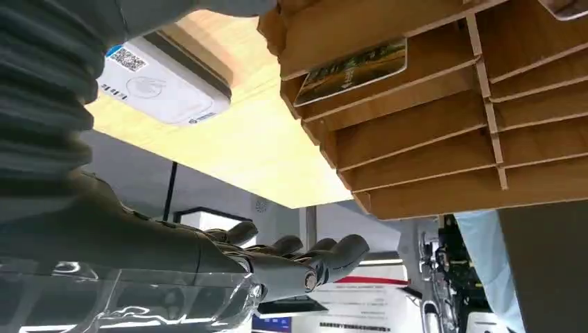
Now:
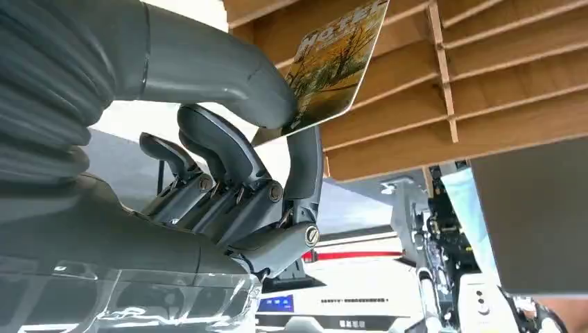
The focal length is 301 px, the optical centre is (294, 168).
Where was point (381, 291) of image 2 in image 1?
[383, 320]
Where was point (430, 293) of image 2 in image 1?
[436, 329]
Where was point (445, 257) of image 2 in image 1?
[453, 291]
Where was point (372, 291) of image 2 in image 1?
[373, 319]
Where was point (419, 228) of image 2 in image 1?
[427, 258]
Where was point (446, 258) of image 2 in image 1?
[453, 292]
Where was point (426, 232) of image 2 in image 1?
[433, 262]
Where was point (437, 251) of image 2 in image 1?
[444, 283]
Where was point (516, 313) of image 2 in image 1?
out of view
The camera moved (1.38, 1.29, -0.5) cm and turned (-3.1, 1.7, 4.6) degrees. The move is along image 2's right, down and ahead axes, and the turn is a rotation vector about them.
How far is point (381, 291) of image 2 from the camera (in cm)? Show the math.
Match in image 1: (383, 320)
Lens distortion: small
Without the rotation = (383, 320) rotated by (3.1, -1.7, -4.6) degrees = (382, 292)
Shift in x = 382 − 381 = 1 px, too small to triangulate
Depth by eye ≈ 748.1 cm
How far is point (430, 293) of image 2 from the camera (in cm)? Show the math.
Match in image 1: (436, 329)
Lens distortion: small
Without the rotation = (436, 329) rotated by (3.1, -1.7, -4.6) degrees = (433, 296)
Shift in x = 433 − 430 = 3 px, too small to triangulate
Depth by eye ≈ 188.7 cm
